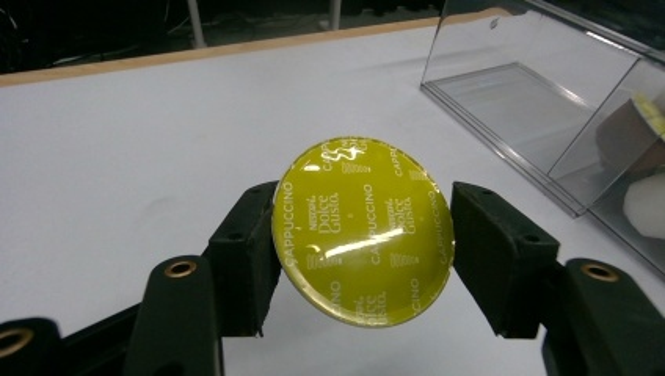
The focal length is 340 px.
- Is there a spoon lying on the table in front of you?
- No, I don't see one.
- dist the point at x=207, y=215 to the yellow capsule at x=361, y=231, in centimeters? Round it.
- 19cm
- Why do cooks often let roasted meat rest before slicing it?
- Resting helps the meat hold on to its juices when it is cut.
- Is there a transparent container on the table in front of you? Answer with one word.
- Yes
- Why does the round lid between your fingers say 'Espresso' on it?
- It doesn't; the lid says 'Cappuccino'.
